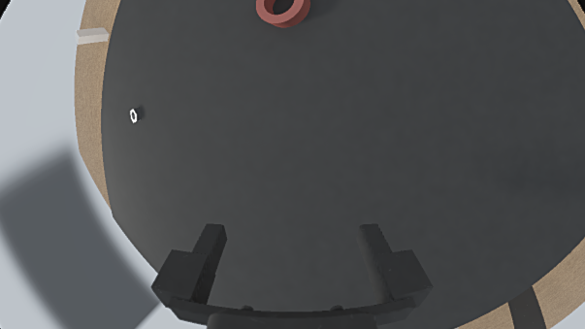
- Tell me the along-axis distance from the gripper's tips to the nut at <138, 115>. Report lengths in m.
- ~0.223 m
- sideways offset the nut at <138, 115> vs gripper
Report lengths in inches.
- left: 11.6 in
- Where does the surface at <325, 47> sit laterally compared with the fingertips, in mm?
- right: 32 mm
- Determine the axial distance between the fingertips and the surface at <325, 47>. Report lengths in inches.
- ~3.9 in
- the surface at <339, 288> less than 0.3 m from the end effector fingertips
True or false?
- true
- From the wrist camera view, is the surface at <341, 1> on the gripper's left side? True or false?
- false
